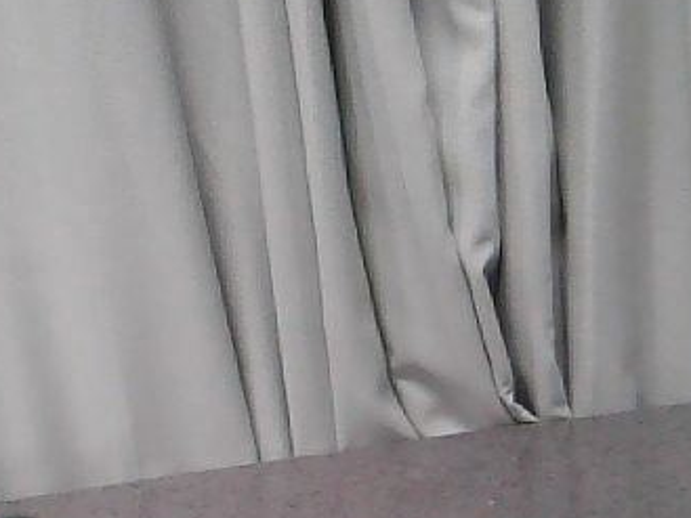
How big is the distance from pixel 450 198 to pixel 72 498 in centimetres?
32.8

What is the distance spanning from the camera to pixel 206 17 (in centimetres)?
67.8

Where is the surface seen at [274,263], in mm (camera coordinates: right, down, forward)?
(-48, 3, 695)

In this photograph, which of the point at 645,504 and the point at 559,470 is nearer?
the point at 645,504

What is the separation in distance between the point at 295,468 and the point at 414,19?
0.312 metres

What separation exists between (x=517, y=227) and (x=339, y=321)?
0.137 metres

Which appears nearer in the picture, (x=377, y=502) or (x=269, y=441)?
(x=377, y=502)

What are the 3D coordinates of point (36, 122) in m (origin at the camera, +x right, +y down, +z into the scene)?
(-0.200, -0.089, 0.664)

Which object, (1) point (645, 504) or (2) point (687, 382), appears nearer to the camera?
(1) point (645, 504)

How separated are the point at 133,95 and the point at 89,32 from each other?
0.152 ft

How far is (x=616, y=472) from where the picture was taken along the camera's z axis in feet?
2.201

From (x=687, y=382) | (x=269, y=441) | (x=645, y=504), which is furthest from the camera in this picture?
(x=687, y=382)

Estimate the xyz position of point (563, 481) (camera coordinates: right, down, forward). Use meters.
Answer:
(0.138, 0.141, 0.663)

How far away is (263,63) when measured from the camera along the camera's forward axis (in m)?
0.657

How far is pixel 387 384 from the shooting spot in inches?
29.10

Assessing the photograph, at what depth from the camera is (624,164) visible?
733mm

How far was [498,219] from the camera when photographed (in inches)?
28.08

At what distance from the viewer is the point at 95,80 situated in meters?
0.647

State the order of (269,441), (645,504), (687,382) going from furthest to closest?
1. (687,382)
2. (269,441)
3. (645,504)

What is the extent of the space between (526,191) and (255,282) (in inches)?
7.59

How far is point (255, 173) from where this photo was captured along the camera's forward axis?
0.693 m

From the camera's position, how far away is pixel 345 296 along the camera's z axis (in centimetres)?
70.1

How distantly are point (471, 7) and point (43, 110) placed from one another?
11.13 inches
